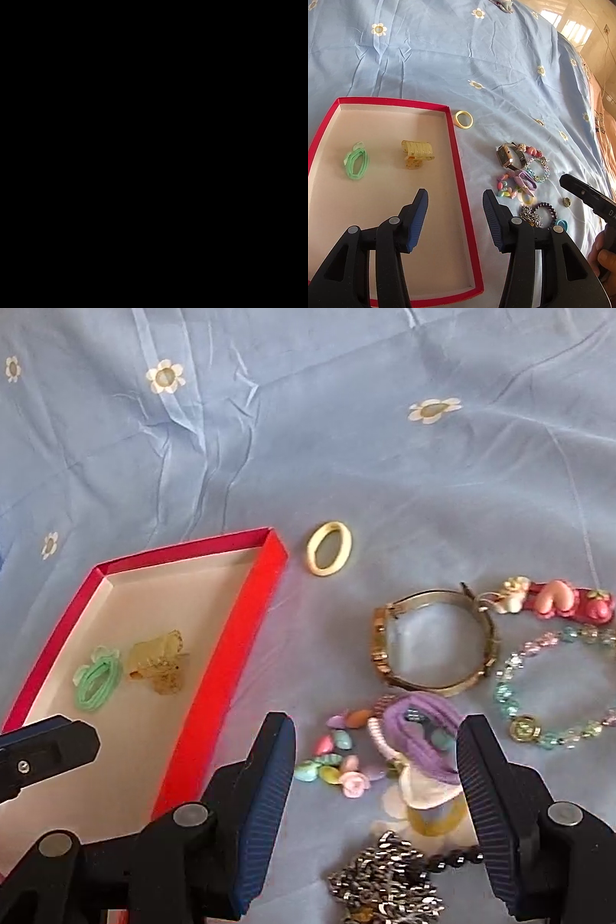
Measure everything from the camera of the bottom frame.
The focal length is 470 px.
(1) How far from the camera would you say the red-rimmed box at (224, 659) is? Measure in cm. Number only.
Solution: 26.7
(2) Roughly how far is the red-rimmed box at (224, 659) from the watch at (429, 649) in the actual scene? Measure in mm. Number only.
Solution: 116
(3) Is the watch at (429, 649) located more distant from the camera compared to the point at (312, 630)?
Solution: no
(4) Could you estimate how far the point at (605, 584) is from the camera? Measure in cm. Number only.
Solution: 18.6
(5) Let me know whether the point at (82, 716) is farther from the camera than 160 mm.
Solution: yes
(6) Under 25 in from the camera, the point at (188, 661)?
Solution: yes
